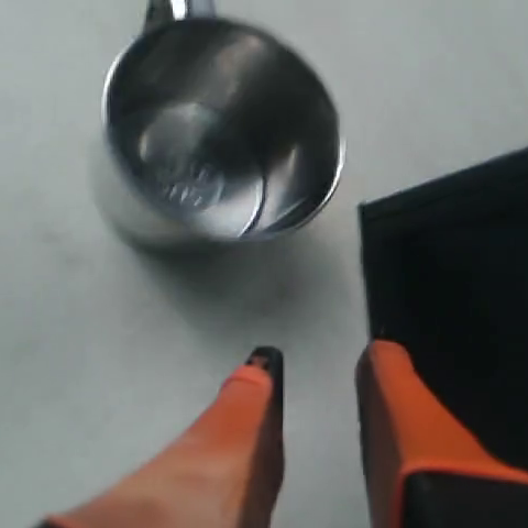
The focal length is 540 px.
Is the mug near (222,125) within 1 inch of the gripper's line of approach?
no

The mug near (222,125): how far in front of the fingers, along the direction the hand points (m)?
0.14 meters

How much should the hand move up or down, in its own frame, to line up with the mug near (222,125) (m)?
0.04 meters up

